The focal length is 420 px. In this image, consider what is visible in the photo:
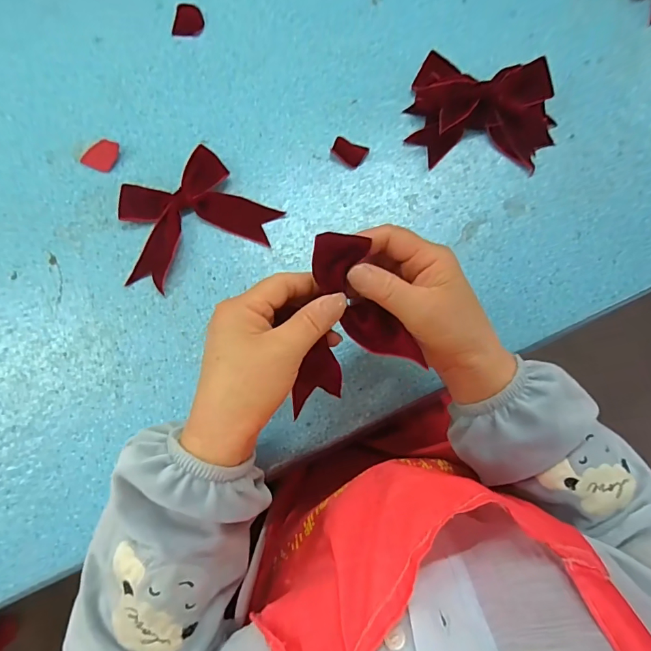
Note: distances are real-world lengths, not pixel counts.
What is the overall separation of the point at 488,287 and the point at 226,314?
10.05 inches

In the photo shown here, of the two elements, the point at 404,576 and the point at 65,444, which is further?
the point at 65,444

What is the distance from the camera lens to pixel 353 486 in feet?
1.069

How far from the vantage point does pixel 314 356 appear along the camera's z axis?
296 millimetres

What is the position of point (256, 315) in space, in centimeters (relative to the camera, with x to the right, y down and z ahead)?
(-4.3, -0.6, 26.2)

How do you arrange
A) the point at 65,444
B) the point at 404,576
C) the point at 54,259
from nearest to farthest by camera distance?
the point at 404,576
the point at 65,444
the point at 54,259

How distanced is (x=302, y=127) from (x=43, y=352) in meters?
0.331

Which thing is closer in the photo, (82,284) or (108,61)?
(82,284)

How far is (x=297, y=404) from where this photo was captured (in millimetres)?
301

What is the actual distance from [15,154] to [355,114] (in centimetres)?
35.1

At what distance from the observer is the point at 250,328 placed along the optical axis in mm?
256

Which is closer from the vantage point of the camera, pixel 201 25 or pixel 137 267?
pixel 137 267

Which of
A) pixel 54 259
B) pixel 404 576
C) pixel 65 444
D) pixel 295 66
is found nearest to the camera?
pixel 404 576

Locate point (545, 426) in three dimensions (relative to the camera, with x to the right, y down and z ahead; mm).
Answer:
(147, 67, 283)

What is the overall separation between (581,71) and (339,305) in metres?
0.401

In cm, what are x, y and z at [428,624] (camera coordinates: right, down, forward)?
(5.0, 14.5, 20.5)

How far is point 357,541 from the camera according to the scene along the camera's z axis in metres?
0.256

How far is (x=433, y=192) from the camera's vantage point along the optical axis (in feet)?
1.371

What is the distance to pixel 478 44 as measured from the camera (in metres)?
0.457

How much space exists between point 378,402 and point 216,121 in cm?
32.9

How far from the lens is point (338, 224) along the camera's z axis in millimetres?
412

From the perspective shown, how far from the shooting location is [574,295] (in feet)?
1.283

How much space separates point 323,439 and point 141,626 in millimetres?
178
